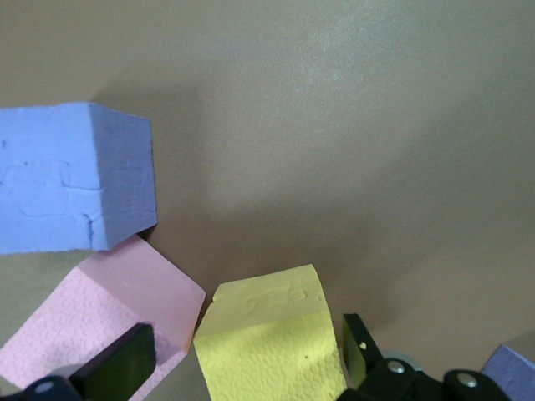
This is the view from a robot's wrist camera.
Is the pixel column number of the pale pink block at 123,287 higher than that of the image's centre column? no
If this image were projected onto a thin screen and watched from behind the screen, would the yellow block at 264,342 appear to the right or left of the light blue block at 77,175? left
Which of the pale pink block at 123,287 or the light blue block at 77,175 survives longer if the picture is cropped upward from its bottom? the light blue block
As the camera sees it, on which side, left or right, is the pale pink block at 123,287 free to be touched without a sideways swipe also catching the yellow block at 264,342? left
If a plan requires the light blue block at 77,175 to be right of the gripper in the camera view, is that requirement met? no
If the robot must leave behind whichever item appears nearer the top of the photo, which of the light blue block at 77,175 or the yellow block at 264,342 does it take? the yellow block
